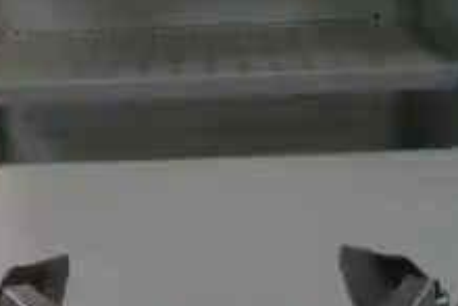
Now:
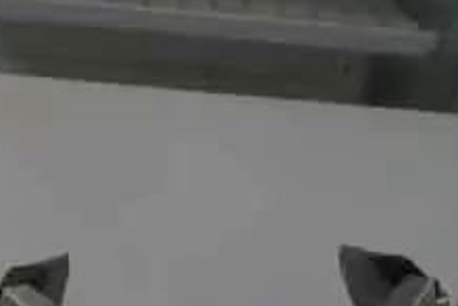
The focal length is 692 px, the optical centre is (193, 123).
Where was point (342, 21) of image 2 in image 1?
[367, 65]
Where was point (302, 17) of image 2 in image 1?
[328, 66]
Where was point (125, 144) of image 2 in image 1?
[186, 214]
